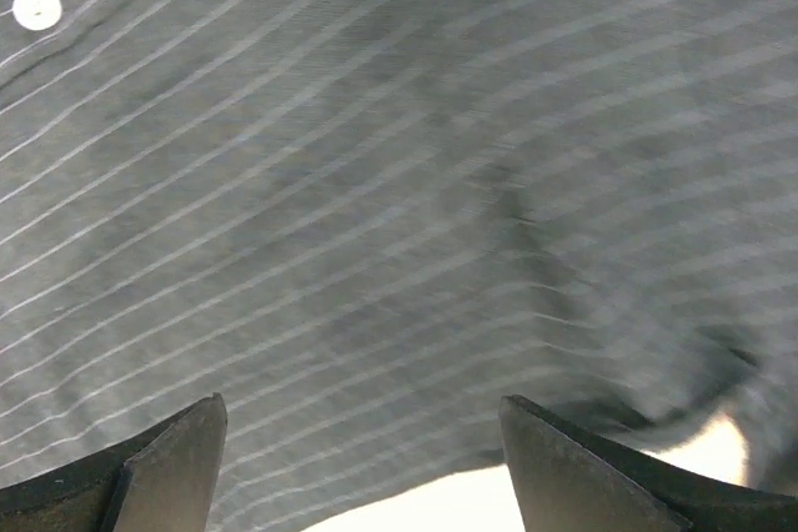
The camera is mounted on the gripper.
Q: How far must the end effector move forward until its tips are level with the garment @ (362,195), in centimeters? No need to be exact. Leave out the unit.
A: 7
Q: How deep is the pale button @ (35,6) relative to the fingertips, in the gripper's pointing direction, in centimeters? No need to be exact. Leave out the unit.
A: 10
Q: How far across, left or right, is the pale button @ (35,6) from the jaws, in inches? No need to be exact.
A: left 4
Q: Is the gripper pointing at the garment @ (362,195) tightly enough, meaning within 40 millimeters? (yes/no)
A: Yes.
